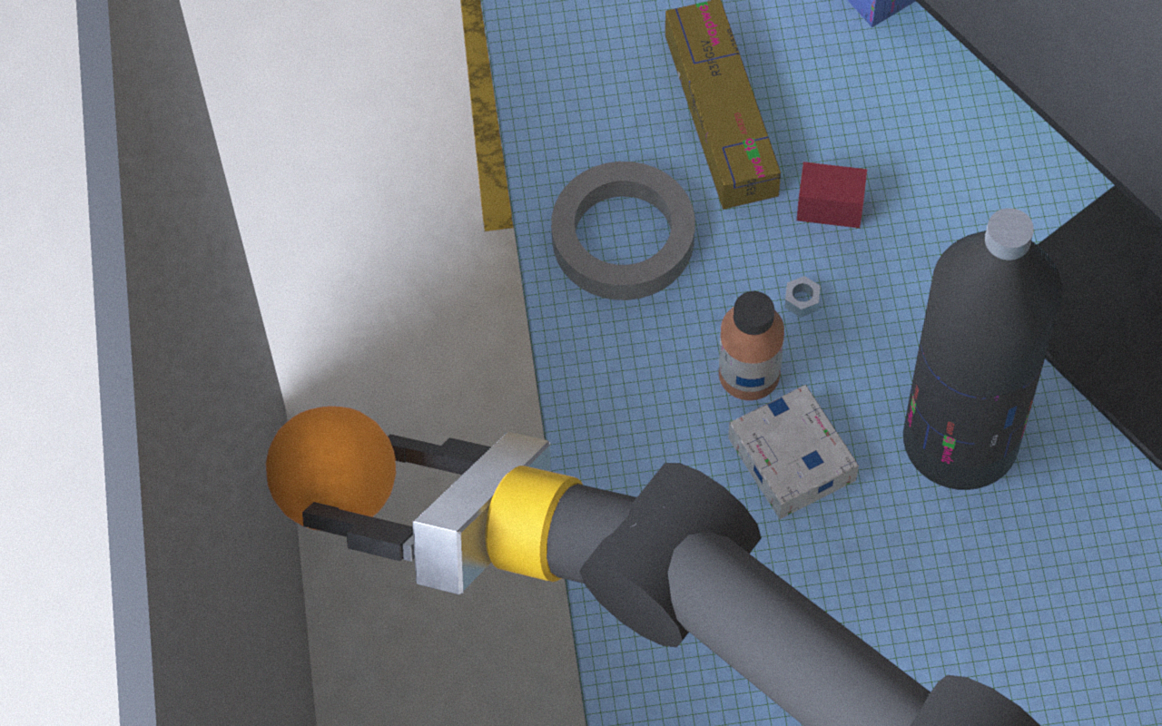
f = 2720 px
measured distance the surface at x=64, y=577 to the box @ x=722, y=104	3.4 ft
range to the bottle @ x=751, y=347	6.6 ft
the box @ x=722, y=104 z distance from camera	7.0 ft
